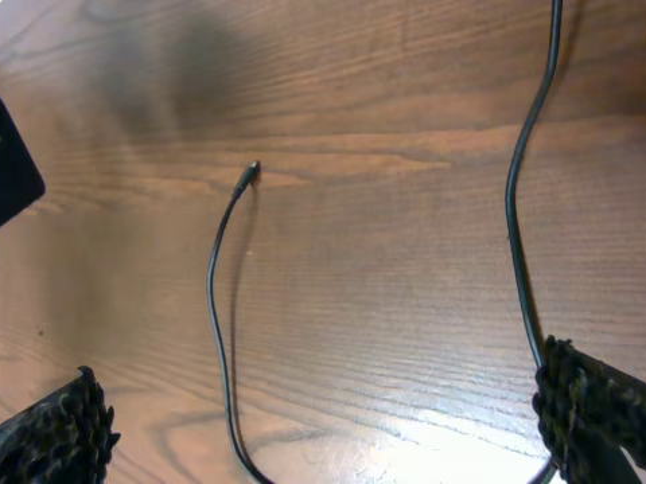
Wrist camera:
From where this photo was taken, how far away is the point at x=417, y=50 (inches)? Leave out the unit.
11.7
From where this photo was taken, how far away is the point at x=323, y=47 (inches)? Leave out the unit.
13.3
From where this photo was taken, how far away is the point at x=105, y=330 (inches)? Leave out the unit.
17.6
